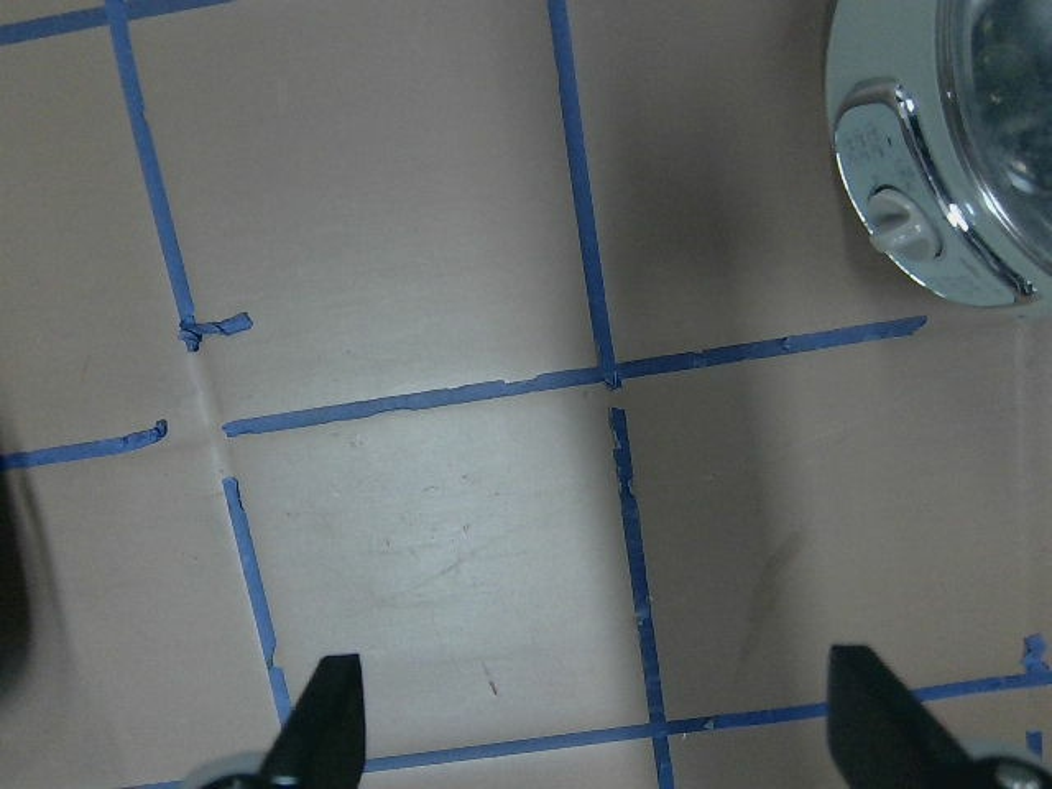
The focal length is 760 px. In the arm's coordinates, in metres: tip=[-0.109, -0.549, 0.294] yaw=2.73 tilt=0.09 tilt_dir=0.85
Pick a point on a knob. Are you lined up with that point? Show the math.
Knob: at (904, 234)
Where the gripper would land: (565, 397)
Gap right in the image: about 0.155 m
Gap up in the image: about 0.093 m
Image right, in the arm's axes = (cos(yaw), sin(yaw)) = (cos(2.73), sin(2.73)) = (-0.916, 0.400)
Image up, in the arm's axes = (-sin(yaw), cos(yaw)) = (-0.400, -0.916)
Move = gap right * image right + gap up * image up = 0.155 * (-0.916, 0.400) + 0.093 * (-0.400, -0.916) = (-0.179, -0.023) m
New position = tip + move = (-0.109, -0.549) + (-0.179, -0.023) = (-0.288, -0.572) m
Length of the move = sqrt((-0.179)^2 + (-0.023)^2) = 0.180 m
Lined up (within 0.02 m)? 0.180 >= 0.02, so no
